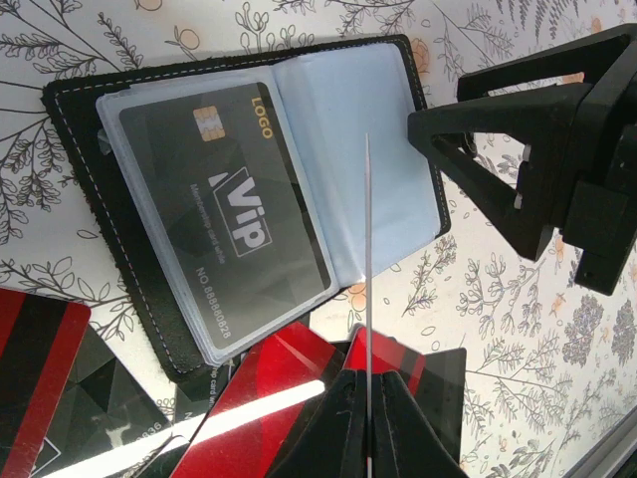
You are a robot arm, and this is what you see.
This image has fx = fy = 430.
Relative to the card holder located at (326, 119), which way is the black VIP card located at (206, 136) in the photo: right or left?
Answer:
left
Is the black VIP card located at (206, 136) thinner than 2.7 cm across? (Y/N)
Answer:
N.
